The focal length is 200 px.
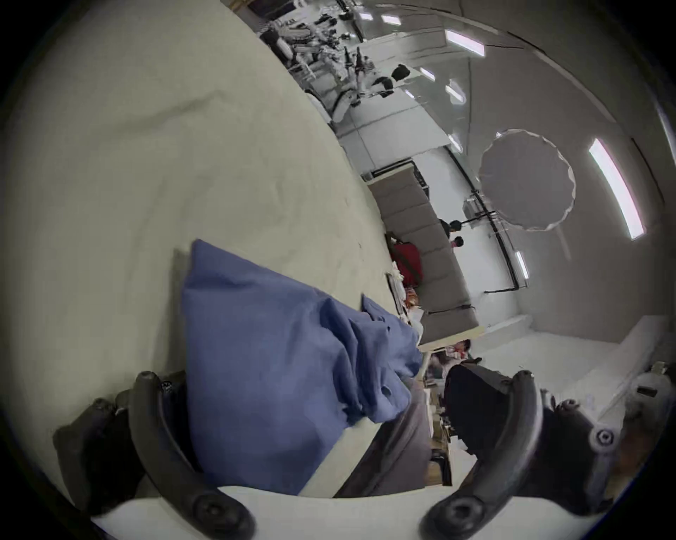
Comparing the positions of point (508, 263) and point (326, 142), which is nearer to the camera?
point (326, 142)

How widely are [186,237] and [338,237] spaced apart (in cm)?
27.0

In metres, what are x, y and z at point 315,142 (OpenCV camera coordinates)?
(-0.058, -0.330, 0.445)

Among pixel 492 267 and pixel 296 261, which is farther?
pixel 492 267

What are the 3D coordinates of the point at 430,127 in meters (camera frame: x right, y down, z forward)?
(1.430, -2.223, 2.366)

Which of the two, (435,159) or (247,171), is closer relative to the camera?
(247,171)

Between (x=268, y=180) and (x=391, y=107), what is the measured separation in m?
3.879

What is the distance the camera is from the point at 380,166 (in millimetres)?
2639

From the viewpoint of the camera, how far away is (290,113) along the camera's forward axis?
13.59 inches

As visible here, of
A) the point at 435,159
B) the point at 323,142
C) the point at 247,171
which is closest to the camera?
the point at 247,171

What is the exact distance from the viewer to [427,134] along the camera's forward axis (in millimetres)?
2381

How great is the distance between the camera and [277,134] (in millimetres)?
246

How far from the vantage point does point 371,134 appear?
2757 mm

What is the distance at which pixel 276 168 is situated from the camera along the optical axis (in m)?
0.213

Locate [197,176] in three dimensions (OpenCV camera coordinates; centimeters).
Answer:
(-9.6, -6.4, 10.5)

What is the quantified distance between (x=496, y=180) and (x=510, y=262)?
5.908 meters

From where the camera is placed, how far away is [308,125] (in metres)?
0.450

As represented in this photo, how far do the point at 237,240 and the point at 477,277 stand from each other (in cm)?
755.5

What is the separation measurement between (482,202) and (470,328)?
6962mm

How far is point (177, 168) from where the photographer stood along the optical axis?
0.294 feet

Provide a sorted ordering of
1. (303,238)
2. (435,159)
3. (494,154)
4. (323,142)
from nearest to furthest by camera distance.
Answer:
(303,238)
(323,142)
(494,154)
(435,159)

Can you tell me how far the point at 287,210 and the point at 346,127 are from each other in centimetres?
372.6

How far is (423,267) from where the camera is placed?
105.8 cm
